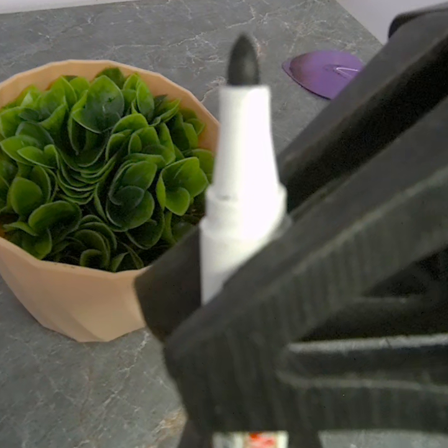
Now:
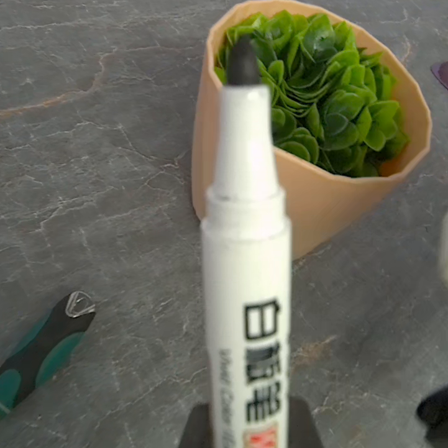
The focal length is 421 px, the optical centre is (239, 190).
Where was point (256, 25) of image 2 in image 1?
[27, 103]
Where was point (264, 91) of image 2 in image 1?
moved
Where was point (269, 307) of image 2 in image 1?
moved
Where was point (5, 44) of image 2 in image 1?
out of view
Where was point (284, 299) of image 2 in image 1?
moved
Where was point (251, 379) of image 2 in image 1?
moved
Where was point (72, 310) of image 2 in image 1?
out of view
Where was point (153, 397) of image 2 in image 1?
out of view
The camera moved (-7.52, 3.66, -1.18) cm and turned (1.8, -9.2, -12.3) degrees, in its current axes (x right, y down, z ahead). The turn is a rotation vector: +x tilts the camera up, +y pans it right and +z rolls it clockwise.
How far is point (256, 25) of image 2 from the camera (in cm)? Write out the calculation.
Match in image 1: (27, 103)
Lens distortion: small, but non-square pixels can throw off triangulation
Depth by eye ≈ 25.2 cm
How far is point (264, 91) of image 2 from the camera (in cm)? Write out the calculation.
Match in image 1: it moved, so can't triangulate
Depth by eye ≈ 5.8 cm
